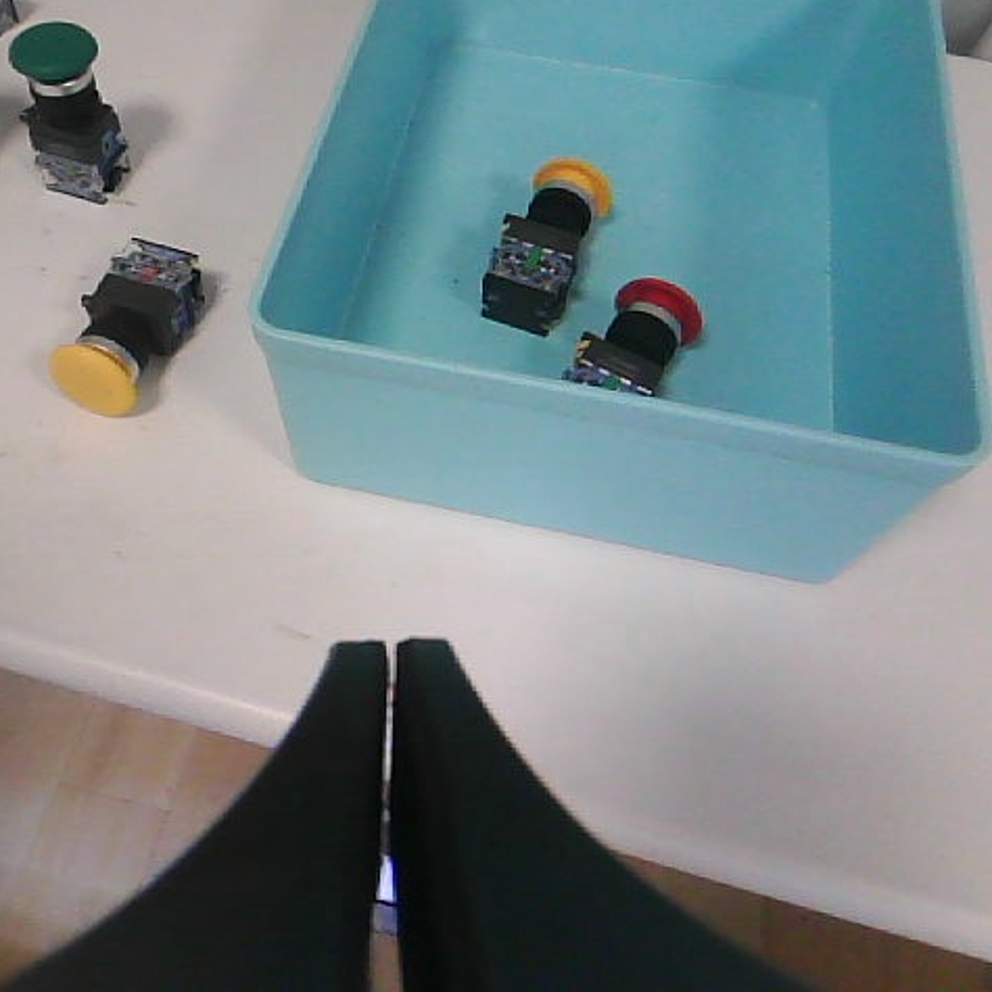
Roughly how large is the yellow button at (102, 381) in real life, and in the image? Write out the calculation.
True size: about 3.8 cm
Edges: (51, 356), (137, 399)
Size in pixels = sqrt((137 - 51)^2 + (399 - 356)^2) = 96 px
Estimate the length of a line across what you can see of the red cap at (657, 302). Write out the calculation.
True size: about 3.8 cm
Edges: (627, 285), (703, 329)
Size in pixels = sqrt((703 - 627)^2 + (329 - 285)^2) = 88 px
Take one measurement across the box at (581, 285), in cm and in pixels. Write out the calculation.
True size: about 24.1 cm
Edges: (260, 285), (970, 285)
Size in pixels = 970 - 260 = 710 px
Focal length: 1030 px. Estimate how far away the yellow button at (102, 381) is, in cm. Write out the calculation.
Depth = focal length * true size / size in pixels = 1030 * 3.8 / 96 = 40.8 cm
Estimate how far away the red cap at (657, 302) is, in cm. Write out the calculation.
Depth = focal length * true size / size in pixels = 1030 * 3.8 / 88 = 44.5 cm
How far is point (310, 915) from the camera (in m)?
0.064
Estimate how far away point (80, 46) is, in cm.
46.0
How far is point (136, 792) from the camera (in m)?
1.096
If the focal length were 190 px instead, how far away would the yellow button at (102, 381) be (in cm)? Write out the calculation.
Depth = focal length * true size / size in pixels = 190 * 3.8 / 96 = 7.5 cm
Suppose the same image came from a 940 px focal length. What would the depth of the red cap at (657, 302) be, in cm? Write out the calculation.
Depth = focal length * true size / size in pixels = 940 * 3.8 / 88 = 40.6 cm
